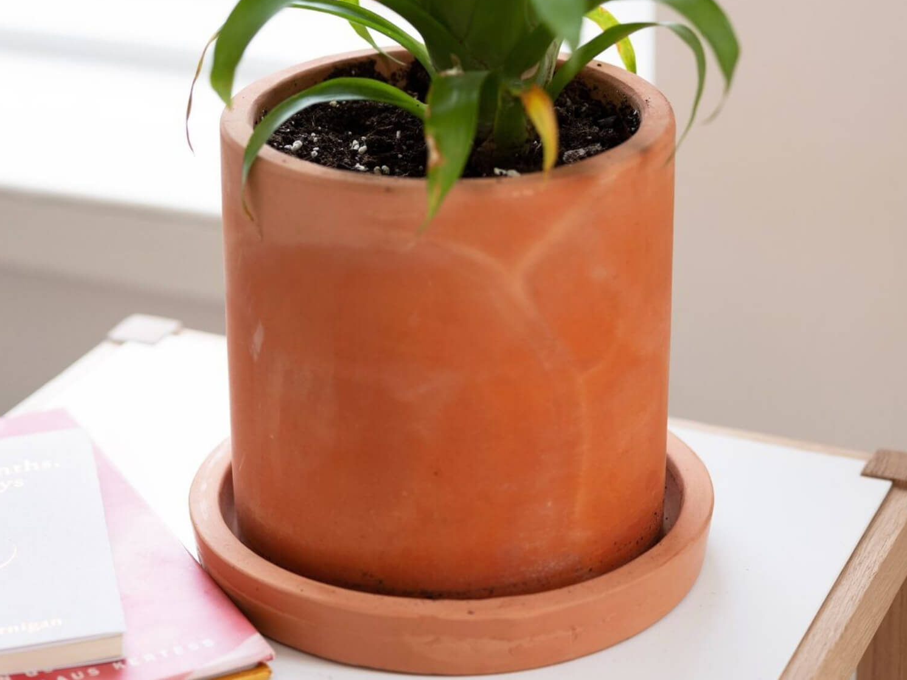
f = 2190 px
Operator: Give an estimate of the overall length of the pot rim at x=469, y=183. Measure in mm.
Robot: 186 millimetres
